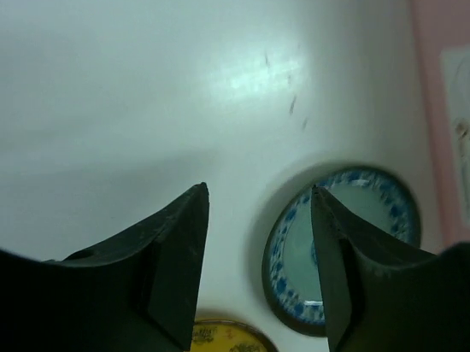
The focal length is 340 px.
- To grab the blue patterned plate seen at x=371, y=192, do I steer left or right?
- right
- How far does the amber-yellow plate seen at x=215, y=337 sit to either side of the jaws (centimetres)?
- 4.0 centimetres left
- camera to the amber-yellow plate seen at x=215, y=337 distance pls
(in centimetres)
- approx. 25.4 centimetres
- how far do I still have to push forward to be even with the blue patterned plate seen at x=371, y=192
(in centimetres)
- approx. 7.3 centimetres
